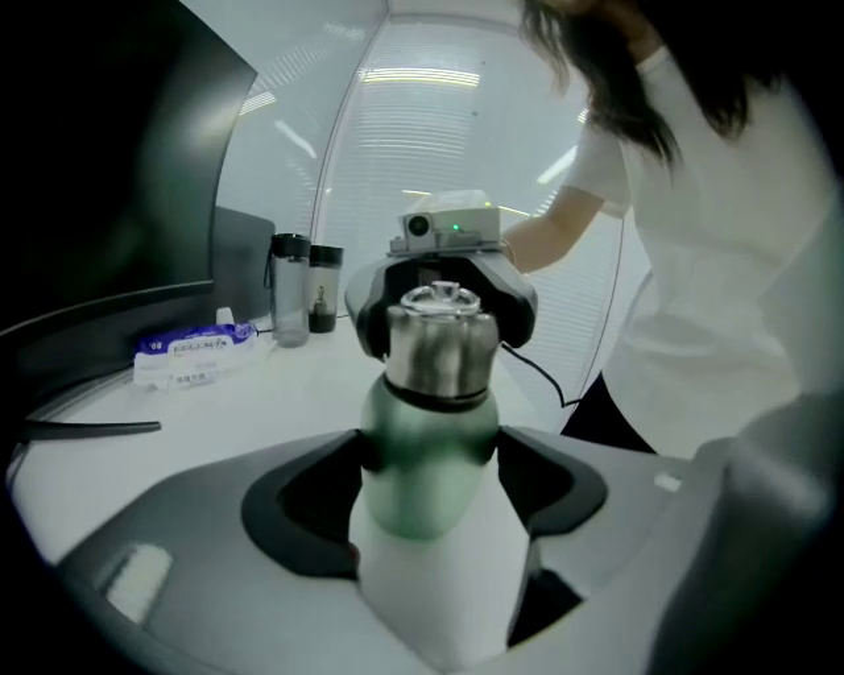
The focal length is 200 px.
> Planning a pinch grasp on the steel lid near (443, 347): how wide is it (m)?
0.046
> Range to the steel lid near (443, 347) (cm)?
7.4
